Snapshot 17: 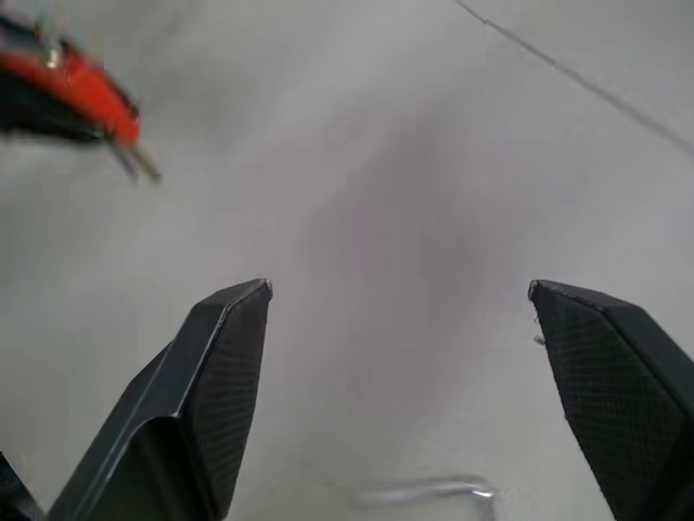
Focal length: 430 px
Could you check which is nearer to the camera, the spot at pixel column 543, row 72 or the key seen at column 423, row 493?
The key seen at column 423, row 493
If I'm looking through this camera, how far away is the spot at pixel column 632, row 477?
Roughly 0.07 m
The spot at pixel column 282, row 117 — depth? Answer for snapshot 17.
Roughly 0.26 m
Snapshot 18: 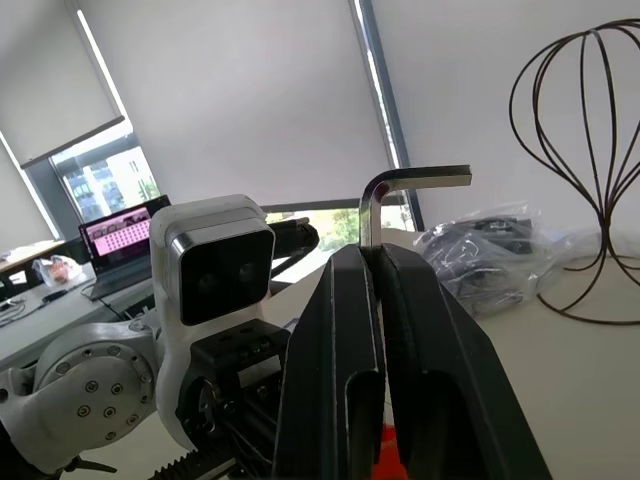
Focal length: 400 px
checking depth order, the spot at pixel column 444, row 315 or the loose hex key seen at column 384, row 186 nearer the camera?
The spot at pixel column 444, row 315
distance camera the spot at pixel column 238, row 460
Roughly 0.14 m
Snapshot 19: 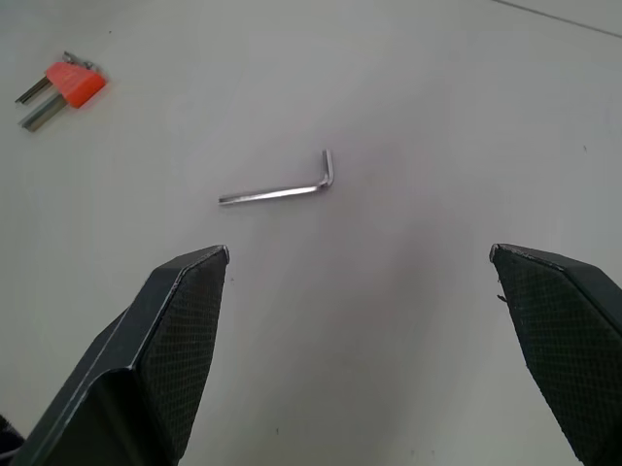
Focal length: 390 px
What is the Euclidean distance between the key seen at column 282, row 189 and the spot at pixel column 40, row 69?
Roughly 0.23 m
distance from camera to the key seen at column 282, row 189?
Roughly 0.22 m
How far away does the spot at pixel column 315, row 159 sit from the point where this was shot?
Roughly 0.23 m
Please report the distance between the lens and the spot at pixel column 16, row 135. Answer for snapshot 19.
Roughly 0.26 m
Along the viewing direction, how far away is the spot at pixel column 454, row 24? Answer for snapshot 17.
Roughly 0.27 m
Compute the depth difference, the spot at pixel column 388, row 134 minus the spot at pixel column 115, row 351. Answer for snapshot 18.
Roughly 0.71 m
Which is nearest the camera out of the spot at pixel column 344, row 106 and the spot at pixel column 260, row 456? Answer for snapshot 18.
The spot at pixel column 260, row 456
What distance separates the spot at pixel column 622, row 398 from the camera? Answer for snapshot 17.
Roughly 0.07 m
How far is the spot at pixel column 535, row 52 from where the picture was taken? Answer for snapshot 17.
Roughly 0.27 m
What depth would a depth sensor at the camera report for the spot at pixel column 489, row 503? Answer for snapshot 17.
Roughly 0.18 m
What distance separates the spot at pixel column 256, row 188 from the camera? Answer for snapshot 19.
Roughly 0.22 m
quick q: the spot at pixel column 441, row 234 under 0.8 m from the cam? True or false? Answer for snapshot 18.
True
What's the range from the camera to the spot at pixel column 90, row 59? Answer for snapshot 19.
Roughly 0.29 m
